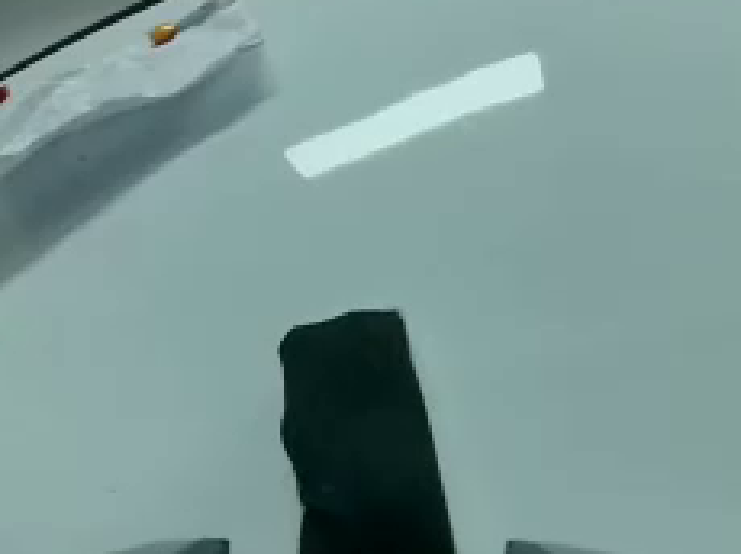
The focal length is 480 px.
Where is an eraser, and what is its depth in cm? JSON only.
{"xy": [365, 455], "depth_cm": 16.1}
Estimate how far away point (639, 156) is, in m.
0.220
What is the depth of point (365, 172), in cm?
26.7
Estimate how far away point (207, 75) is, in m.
0.358
